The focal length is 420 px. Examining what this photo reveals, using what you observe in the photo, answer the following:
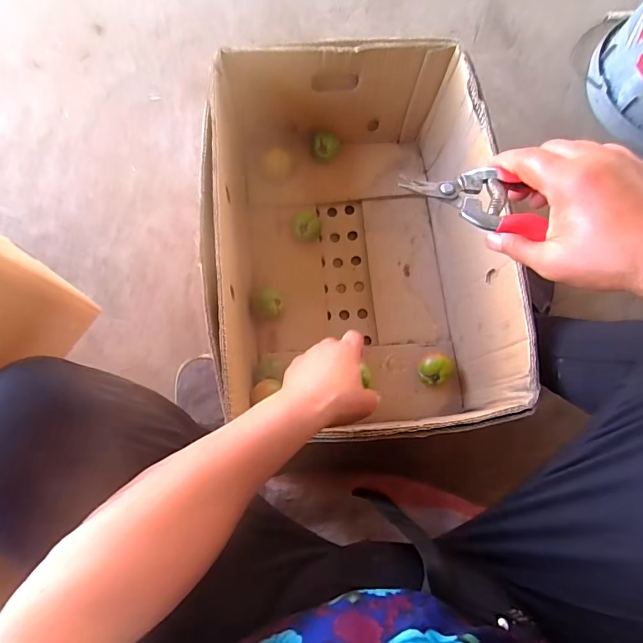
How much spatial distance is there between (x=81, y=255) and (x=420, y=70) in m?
0.624

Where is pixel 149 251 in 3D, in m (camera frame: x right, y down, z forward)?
(-0.296, -0.121, 0.730)

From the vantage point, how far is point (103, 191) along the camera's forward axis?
0.762 metres

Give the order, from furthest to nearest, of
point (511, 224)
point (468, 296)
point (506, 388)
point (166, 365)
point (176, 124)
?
1. point (176, 124)
2. point (166, 365)
3. point (468, 296)
4. point (506, 388)
5. point (511, 224)

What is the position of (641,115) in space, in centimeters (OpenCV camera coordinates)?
(56.2, -36.3, 74.3)

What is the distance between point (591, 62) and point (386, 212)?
52.2 centimetres

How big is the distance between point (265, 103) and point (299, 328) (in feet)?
1.142

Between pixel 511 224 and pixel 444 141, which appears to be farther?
pixel 444 141

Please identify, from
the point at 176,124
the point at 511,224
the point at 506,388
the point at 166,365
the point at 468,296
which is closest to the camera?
the point at 511,224

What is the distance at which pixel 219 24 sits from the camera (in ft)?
2.856

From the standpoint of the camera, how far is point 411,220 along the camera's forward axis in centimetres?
72.7

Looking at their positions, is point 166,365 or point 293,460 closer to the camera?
point 293,460

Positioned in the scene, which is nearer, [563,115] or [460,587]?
[460,587]

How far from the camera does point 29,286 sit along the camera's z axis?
1.139ft

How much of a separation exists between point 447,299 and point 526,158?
424 mm

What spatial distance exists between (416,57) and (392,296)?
0.351 metres

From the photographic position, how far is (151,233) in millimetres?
739

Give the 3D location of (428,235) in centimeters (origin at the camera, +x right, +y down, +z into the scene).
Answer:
(18.3, -14.8, 72.5)

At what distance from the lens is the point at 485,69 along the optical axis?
857 millimetres

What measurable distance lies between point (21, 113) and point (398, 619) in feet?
3.291

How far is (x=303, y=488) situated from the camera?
0.560 metres

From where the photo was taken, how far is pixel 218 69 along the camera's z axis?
1.914ft

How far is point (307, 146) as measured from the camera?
71.2cm
